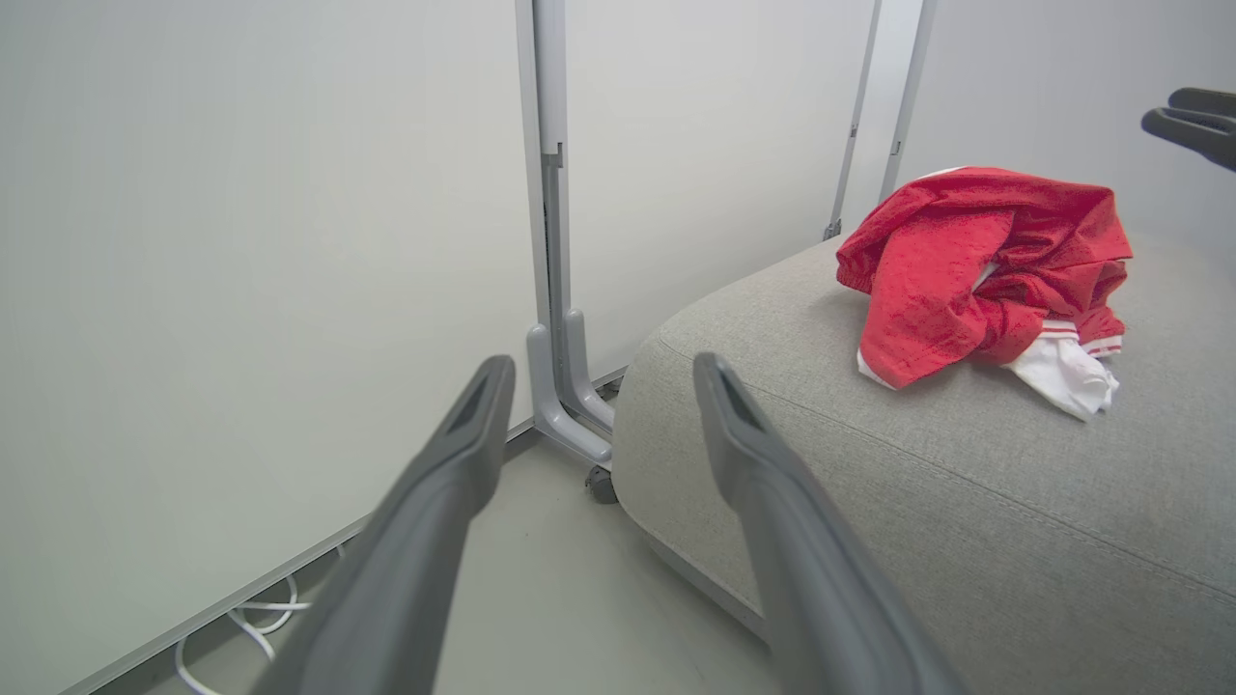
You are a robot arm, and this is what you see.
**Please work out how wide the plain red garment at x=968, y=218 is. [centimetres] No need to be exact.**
around 19 cm

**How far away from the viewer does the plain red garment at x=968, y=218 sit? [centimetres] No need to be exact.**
around 37 cm

